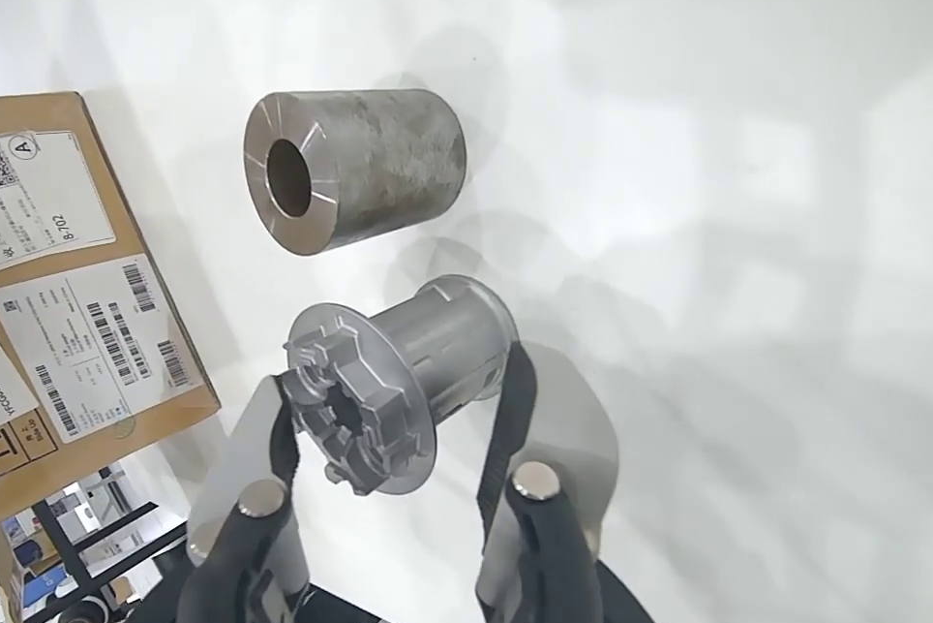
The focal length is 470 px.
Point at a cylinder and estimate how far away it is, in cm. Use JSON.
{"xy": [339, 168], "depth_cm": 10.3}
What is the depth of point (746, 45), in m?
0.082
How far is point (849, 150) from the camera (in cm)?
7.8
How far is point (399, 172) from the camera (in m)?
0.117
